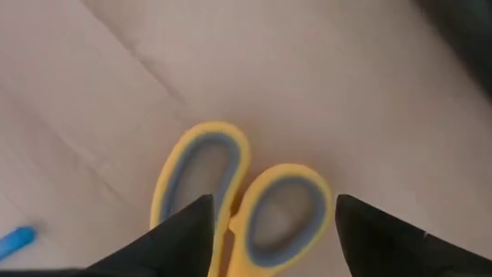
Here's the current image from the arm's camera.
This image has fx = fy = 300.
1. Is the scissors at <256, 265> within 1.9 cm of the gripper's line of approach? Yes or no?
No
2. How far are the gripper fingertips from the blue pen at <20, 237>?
Around 11.9 cm
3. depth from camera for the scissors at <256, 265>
Around 14.5 cm
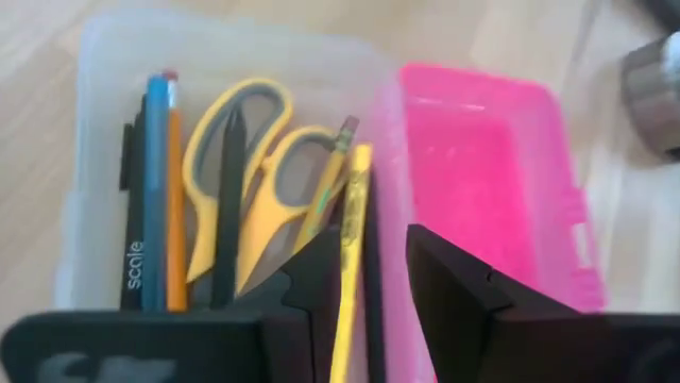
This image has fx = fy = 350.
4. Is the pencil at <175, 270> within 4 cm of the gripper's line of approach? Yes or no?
No
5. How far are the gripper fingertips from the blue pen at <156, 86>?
Around 11.4 cm
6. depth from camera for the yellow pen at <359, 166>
Around 17.1 cm
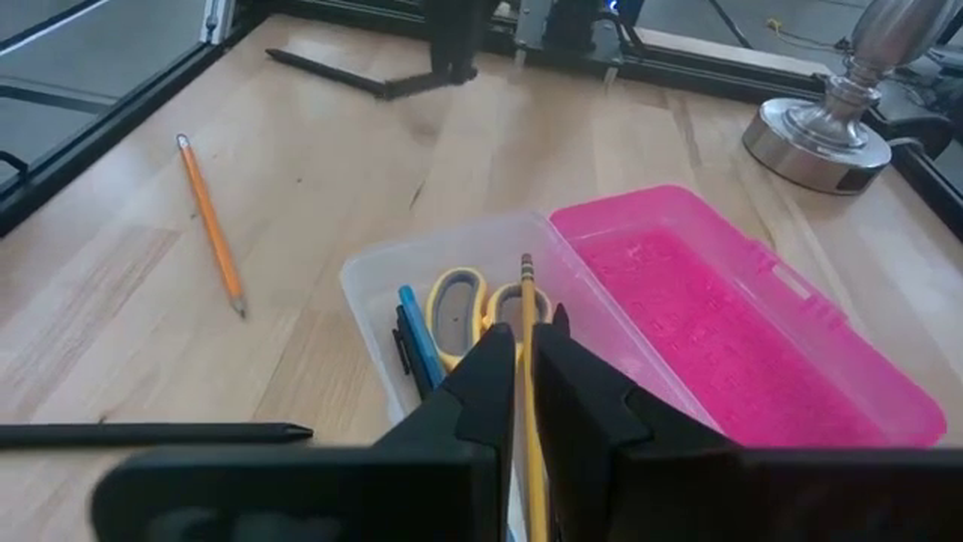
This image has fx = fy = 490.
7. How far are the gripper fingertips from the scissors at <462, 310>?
Around 18.7 cm
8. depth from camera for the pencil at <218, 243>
Around 30.7 cm
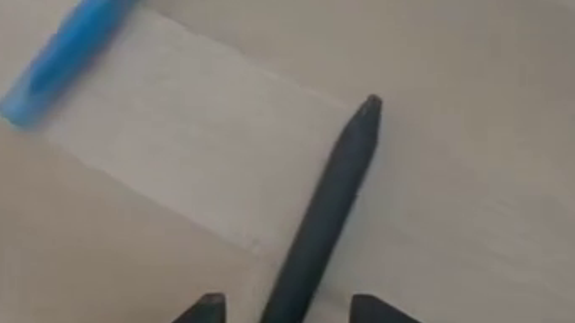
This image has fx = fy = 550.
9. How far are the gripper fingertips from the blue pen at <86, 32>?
Around 10.8 cm
